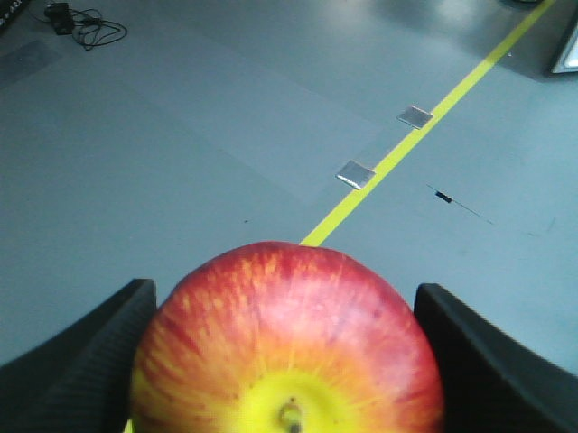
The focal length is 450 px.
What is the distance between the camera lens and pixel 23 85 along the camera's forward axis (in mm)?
2169

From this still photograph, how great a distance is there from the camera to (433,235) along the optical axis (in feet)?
5.123

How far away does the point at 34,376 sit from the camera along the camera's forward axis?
0.075 metres

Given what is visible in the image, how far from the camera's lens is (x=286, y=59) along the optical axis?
2.238m

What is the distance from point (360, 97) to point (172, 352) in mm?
2045

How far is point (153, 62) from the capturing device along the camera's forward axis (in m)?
2.244

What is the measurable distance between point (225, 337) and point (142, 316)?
0.027 metres

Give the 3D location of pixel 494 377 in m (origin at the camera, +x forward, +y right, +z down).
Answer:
(0.082, 0.038, 0.032)

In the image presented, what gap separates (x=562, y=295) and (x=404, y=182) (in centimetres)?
63.2

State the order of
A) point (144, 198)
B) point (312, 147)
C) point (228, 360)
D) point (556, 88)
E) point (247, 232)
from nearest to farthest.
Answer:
point (228, 360), point (247, 232), point (144, 198), point (312, 147), point (556, 88)

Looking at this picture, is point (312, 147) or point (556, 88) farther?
point (556, 88)

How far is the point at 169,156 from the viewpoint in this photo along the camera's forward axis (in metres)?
1.835

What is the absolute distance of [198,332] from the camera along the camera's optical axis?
0.094m

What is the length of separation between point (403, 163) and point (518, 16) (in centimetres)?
135.1

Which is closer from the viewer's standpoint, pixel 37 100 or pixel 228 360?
pixel 228 360

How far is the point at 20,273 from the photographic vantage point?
4.977ft

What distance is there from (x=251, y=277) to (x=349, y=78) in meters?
2.150

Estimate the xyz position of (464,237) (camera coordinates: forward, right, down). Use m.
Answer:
(1.557, 0.616, 0.124)

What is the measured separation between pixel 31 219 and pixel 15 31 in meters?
1.403

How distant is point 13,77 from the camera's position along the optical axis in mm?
2212

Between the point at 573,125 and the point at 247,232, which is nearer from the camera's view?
the point at 247,232

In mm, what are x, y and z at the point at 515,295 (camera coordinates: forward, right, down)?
(1418, 718, 295)

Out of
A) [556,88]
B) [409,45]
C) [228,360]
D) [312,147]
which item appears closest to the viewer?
[228,360]
